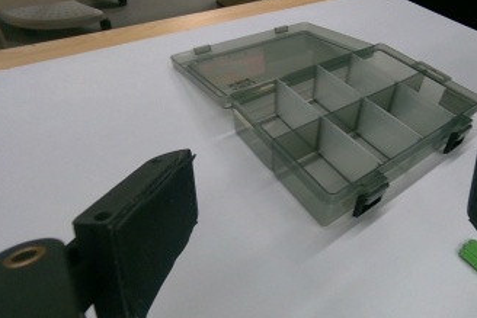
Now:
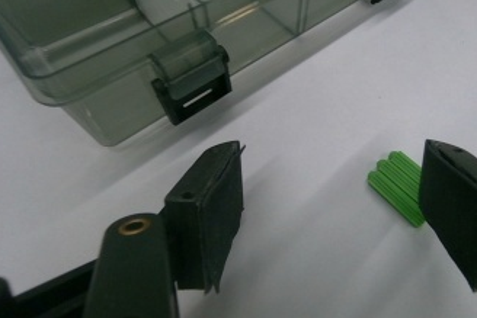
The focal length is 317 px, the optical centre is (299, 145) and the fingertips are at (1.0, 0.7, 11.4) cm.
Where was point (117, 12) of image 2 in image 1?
[306, 153]
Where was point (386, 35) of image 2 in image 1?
[454, 172]
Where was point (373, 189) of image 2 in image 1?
[462, 258]
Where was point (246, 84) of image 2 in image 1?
[385, 198]
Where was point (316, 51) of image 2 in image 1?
[416, 180]
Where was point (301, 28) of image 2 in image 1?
[408, 167]
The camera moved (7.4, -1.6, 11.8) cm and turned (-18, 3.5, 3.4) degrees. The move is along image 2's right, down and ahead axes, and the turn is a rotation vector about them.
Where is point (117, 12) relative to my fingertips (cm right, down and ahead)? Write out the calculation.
Same point in image 1: (306, 153)
Lens distortion: small
Corrected for the turn = (306, 153) rotated by (18, -3.5, -3.4) degrees = (284, 51)
Disparity in x = 284 − 117 = 167 px
Pixels from centre = 284 − 299 = -15 px
Depth = (focal length × move right − pixels from centre × move ahead) / disparity = (317 × 7.4 − (-15) × 11.8) / 167 = (2345.8 − (-177)) / 167 = 2522.8 / 167 = 15.1 cm
Right of the camera = (x − centre x) × depth / focal length = (117 − 299) × 15.1 / 317 = -8.7 cm
Down from the camera = (y − centre y) × depth / focal length = (12 − 145) × 15.1 / 317 = -6.3 cm
Offset = (right, down, depth) − fingertips = (-8.7, -6.3, 15.1) − (1.0, 0.7, 11.4) = (-9.7, -7.0, 3.7) cm
Between the fingers? no
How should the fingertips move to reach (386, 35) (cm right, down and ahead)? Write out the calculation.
Same point in image 1: (454, 172)
Lens distortion: small
Corrected for the turn = (454, 172) rotated by (18, -3.5, -3.4) degrees = (433, 63)
Disparity in x = 433 − 386 = 47 px
Pixels from centre = 433 − 299 = 134 px
Depth = (focal length × move right − pixels from centre × move ahead) / disparity = (317 × 7.4 − 134 × 11.8) / 47 = (2345.8 − 1581.2) / 47 = 764.6 / 47 = 16.3 cm
Right of the camera = (x − centre x) × depth / focal length = (386 − 299) × 16.3 / 317 = 4.5 cm
Down from the camera = (y − centre y) × depth / focal length = (35 − 145) × 16.3 / 317 = -5.7 cm
Offset = (right, down, depth) − fingertips = (4.5, -5.7, 16.3) − (1.0, 0.7, 11.4) = (3.5, -6.4, 4.9) cm
Between the fingers? no
